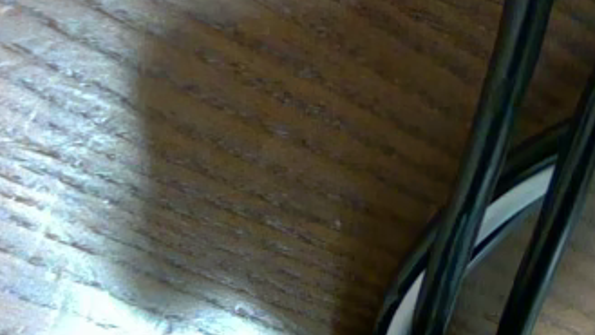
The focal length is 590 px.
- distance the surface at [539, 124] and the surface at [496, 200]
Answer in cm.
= 1.3
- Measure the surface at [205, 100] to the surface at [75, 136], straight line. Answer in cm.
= 1.7
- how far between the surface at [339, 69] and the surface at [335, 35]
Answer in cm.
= 0.5
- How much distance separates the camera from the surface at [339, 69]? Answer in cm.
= 7.9
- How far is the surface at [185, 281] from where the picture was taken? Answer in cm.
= 9.0
